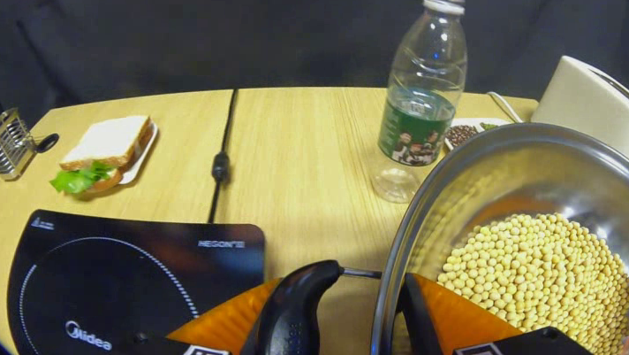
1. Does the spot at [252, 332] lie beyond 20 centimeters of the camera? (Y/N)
N
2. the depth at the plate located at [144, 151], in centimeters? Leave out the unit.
32.5
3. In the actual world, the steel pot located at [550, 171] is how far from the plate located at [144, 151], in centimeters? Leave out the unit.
44.6
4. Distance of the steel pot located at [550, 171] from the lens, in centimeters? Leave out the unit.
16.9
